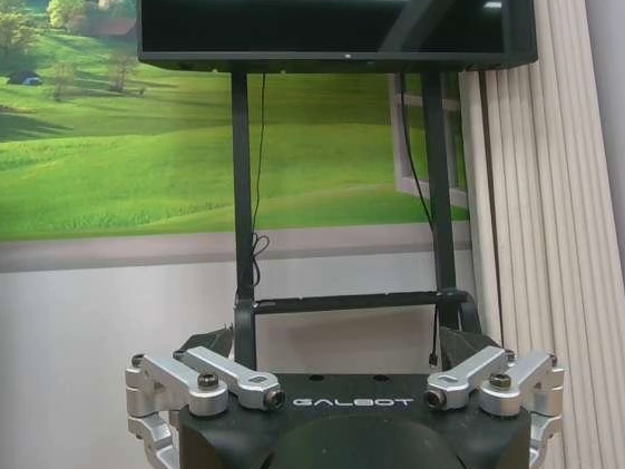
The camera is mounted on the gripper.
Operator: Find the distance between the spot at pixel (103, 137) and the camera.
[1] 75 cm [2] 121 cm
Robot: [2] 121 cm
Operator: How far does the spot at pixel (460, 117) lie from the point of view of this shot?
[1] 61 cm [2] 126 cm
Robot: [2] 126 cm
Operator: From where this photo was taken, how far away is the spot at pixel (362, 54)?
[1] 102 cm [2] 144 cm
Robot: [1] 102 cm
Operator: how far away is the spot at pixel (75, 228) from the spot at pixel (460, 117)
[1] 671 cm [2] 204 cm [3] 113 cm [4] 370 cm
Robot: [3] 113 cm
Operator: Estimate the distance that separates the spot at pixel (100, 164) and the spot at pixel (559, 173).
[1] 13 cm [2] 28 cm [3] 59 cm [4] 123 cm
Robot: [4] 123 cm
Operator: The spot at pixel (559, 173) is how far from the camera?
[1] 113 cm [2] 168 cm
Robot: [1] 113 cm
Operator: what is distance of the spot at pixel (100, 164) to the camera
[1] 120 cm [2] 260 cm
Robot: [1] 120 cm
Operator: Compute the depth of the spot at pixel (468, 22) in camera coordinates.
[1] 213 cm [2] 105 cm
Robot: [2] 105 cm
